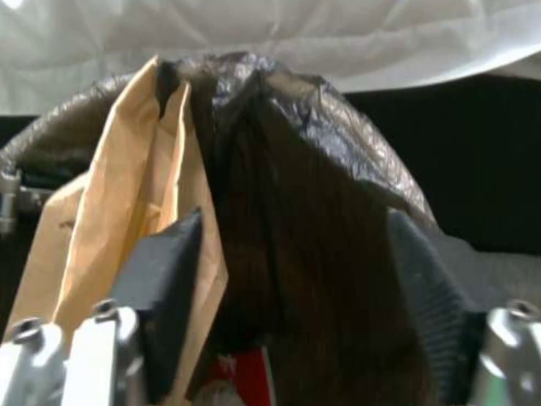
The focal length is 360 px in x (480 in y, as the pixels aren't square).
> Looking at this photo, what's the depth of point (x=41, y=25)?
~24.6 cm.
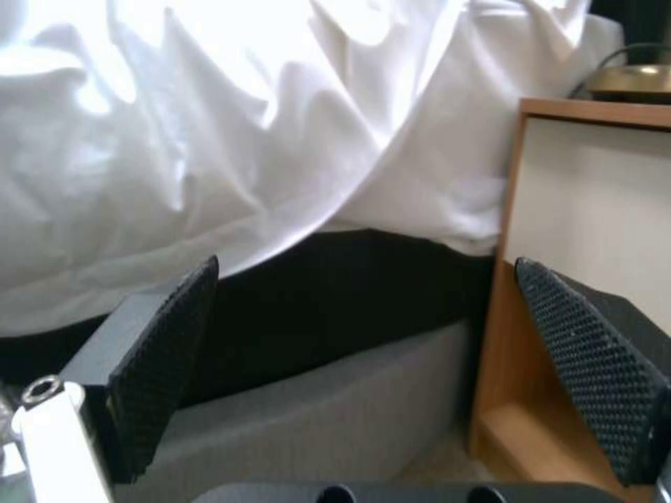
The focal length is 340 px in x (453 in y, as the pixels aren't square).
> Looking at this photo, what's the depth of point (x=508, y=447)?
~47.7 cm.
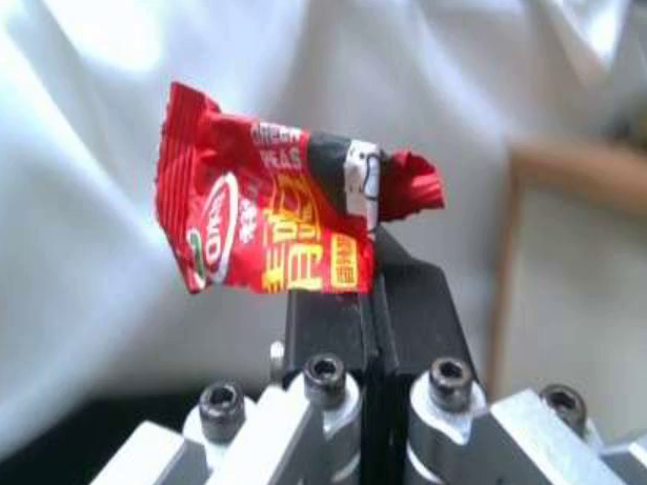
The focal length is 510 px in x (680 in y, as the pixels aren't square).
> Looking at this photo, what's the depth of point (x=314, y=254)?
~11.8 cm.
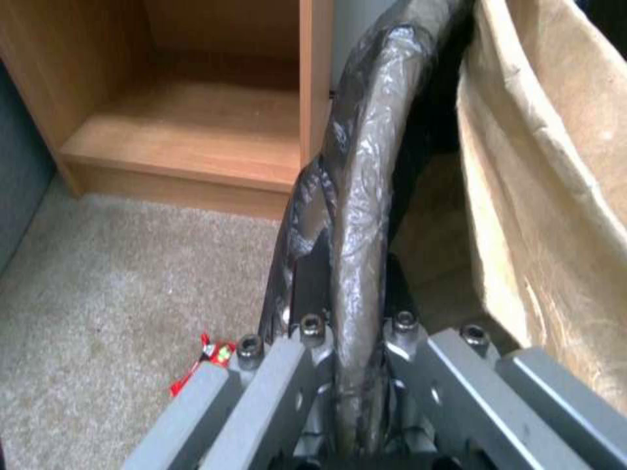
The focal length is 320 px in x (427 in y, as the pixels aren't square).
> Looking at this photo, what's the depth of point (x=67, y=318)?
~40.6 cm.
